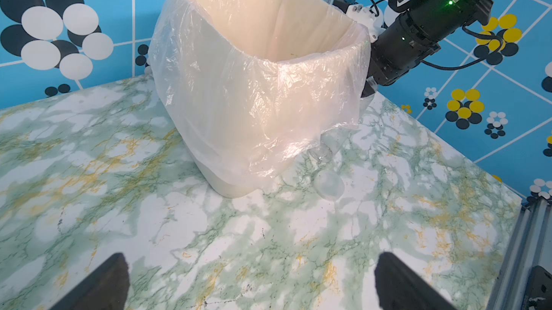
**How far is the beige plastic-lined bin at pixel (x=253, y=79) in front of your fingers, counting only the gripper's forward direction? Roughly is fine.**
about 162 millimetres

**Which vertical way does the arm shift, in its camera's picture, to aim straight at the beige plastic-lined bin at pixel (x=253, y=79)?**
up

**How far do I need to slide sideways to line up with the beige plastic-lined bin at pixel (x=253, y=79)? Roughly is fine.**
right 6 millimetres

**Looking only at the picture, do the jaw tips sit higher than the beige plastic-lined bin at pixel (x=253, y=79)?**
no

